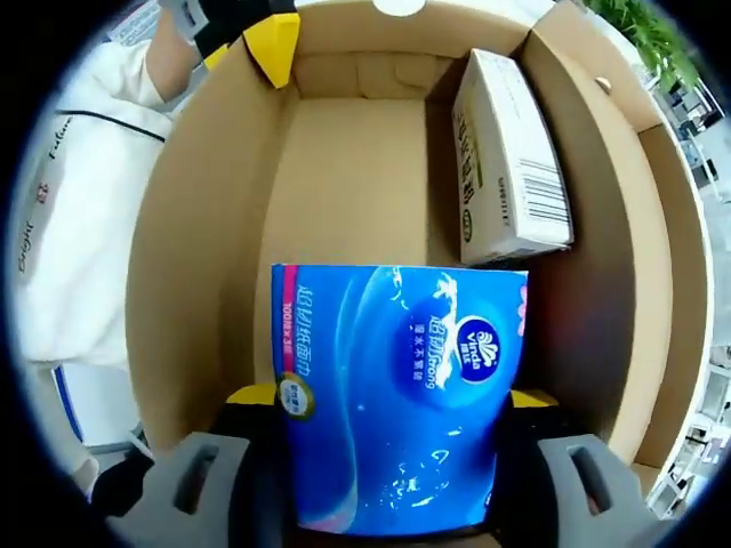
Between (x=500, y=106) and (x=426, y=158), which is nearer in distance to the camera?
(x=500, y=106)

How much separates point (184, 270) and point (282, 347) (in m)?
0.053

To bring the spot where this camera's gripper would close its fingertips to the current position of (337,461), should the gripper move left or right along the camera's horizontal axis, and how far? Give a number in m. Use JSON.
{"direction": "left", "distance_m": 0.028}

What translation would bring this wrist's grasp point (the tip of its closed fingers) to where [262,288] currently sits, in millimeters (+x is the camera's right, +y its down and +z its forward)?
(-85, -49, 3)

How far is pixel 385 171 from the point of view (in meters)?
0.140

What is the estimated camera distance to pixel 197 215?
75mm

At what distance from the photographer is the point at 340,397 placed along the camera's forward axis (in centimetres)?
6.8

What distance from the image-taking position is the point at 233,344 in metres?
0.108

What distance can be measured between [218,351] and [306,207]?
0.096 meters

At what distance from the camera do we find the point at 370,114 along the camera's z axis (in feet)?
0.476

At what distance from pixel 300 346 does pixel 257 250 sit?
0.284 feet

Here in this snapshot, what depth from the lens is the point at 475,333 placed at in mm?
70

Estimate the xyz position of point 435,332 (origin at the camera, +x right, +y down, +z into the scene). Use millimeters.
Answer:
(15, 16, 69)

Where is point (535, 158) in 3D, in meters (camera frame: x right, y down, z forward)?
(0.059, -0.048, 0.073)

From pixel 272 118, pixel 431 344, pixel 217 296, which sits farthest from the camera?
pixel 272 118

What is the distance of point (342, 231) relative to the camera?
0.444 ft

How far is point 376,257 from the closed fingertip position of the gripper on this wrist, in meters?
0.069

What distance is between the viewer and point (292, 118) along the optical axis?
0.464 feet

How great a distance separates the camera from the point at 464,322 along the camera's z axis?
0.071 metres

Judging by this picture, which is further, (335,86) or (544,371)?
(335,86)

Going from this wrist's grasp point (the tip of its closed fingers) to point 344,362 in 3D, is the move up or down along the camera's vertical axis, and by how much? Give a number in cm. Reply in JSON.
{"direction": "up", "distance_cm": 3.0}

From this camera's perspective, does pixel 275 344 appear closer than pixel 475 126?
Yes

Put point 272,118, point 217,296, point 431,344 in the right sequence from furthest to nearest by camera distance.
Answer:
point 272,118
point 217,296
point 431,344

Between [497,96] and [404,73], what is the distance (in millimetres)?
78

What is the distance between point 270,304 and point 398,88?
0.171 m

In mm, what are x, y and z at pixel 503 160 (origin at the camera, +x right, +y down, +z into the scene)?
(46, -46, 77)

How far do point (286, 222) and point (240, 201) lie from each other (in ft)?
0.111
